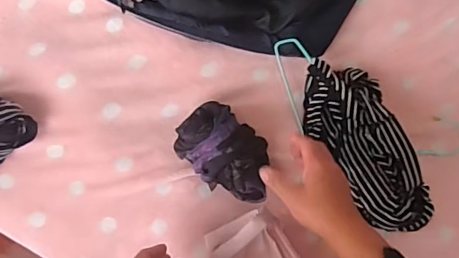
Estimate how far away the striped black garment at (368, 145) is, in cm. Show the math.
Edge pixels: (314, 59), (412, 232)
Real size ~ 28.0 cm
Apparent size = sqrt((412 - 314)**2 + (232 - 59)**2) = 199 px
Focal length ~ 450 px
Distance = focal length * real size / apparent size = 450 * 28.0 / 199 = 63.3 cm
